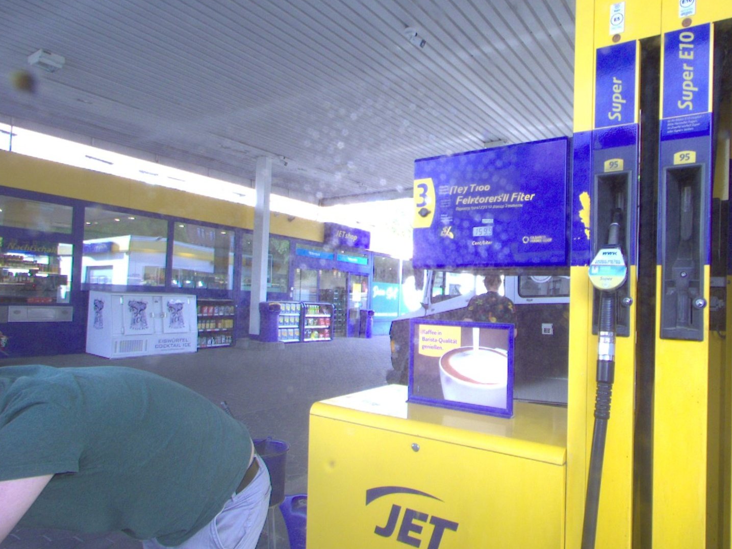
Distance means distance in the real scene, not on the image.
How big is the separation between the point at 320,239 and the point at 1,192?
7952 millimetres

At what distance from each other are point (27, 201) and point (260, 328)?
208 inches

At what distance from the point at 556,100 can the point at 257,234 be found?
12063 mm

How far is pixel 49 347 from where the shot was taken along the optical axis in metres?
9.80

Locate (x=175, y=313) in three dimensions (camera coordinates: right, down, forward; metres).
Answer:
(-3.94, 0.79, 10.75)

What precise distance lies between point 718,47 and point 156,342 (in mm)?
10700

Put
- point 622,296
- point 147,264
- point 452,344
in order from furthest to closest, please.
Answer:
point 147,264 → point 452,344 → point 622,296

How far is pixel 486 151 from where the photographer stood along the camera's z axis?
1351 mm

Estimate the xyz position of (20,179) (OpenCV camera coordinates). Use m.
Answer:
(-6.07, -1.60, 9.37)

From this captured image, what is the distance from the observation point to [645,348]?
179 inches

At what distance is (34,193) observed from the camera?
31.6 feet

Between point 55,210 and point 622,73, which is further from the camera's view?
point 55,210

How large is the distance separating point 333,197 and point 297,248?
128 inches

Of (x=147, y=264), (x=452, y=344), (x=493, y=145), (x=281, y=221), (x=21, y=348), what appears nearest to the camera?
(x=493, y=145)

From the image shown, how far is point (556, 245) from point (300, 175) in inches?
544

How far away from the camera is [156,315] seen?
1048 cm

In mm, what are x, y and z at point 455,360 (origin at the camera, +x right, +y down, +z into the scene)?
(1009, 938, 5561)

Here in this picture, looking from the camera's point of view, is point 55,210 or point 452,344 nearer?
point 452,344

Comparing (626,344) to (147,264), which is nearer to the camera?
(626,344)

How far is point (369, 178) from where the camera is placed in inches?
569

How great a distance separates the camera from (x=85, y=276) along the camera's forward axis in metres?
11.2

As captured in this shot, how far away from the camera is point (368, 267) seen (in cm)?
1751

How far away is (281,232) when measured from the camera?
14.2m
